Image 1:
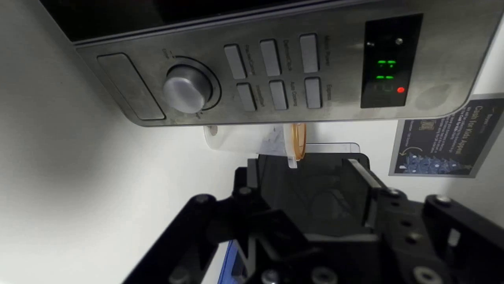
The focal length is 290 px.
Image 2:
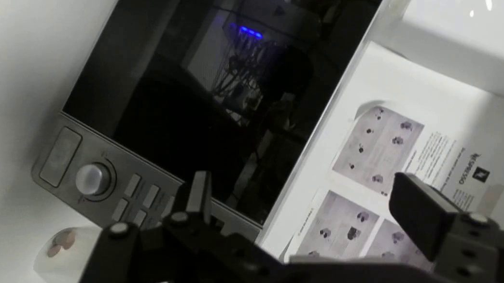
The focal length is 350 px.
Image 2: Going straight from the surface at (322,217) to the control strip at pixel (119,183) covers 47.1 cm.
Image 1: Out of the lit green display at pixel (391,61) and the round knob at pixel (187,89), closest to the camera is the lit green display.
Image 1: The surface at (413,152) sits 77.5 cm from the camera.
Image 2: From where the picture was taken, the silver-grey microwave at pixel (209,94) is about 31.4 cm away.
